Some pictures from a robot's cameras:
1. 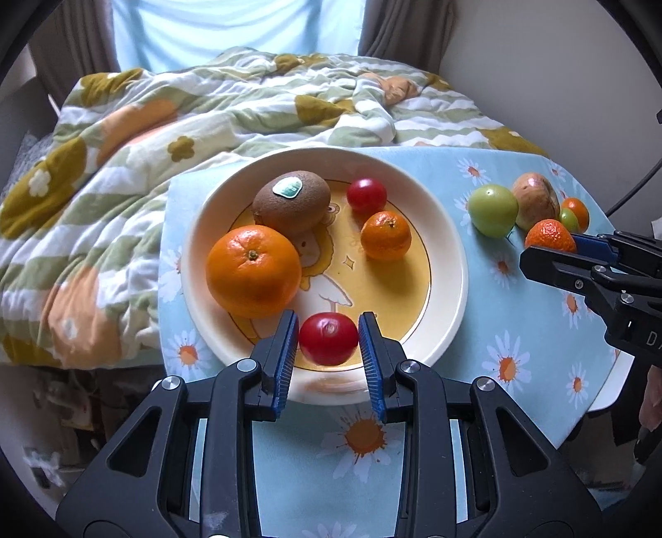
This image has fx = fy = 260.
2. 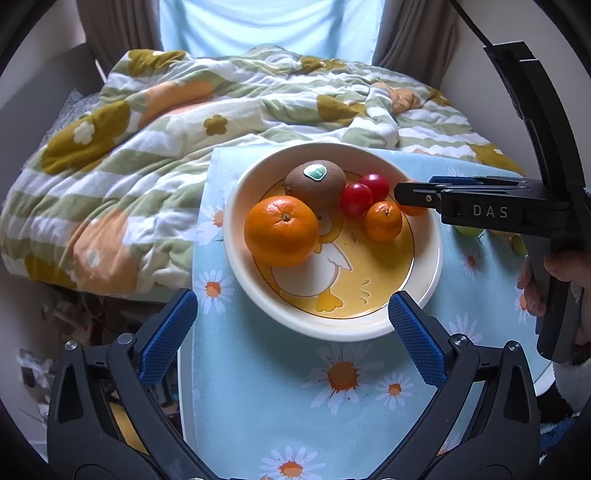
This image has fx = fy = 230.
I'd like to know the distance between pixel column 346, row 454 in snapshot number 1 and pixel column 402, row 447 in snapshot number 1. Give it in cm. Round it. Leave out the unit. 4
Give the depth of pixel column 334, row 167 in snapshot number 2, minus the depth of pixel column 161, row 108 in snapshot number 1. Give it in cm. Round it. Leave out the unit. -29
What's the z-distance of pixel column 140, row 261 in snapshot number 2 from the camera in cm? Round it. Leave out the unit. 39
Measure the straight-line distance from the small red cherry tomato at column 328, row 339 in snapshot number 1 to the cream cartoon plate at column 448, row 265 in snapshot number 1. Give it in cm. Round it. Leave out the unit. 12
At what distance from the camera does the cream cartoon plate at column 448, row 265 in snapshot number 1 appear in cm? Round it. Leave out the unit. 18
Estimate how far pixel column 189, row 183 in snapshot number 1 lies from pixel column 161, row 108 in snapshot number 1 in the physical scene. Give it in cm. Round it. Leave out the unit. 53
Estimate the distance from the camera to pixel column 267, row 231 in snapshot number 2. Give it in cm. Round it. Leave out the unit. 16
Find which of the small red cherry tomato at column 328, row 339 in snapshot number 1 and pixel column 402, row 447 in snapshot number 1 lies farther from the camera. pixel column 402, row 447 in snapshot number 1
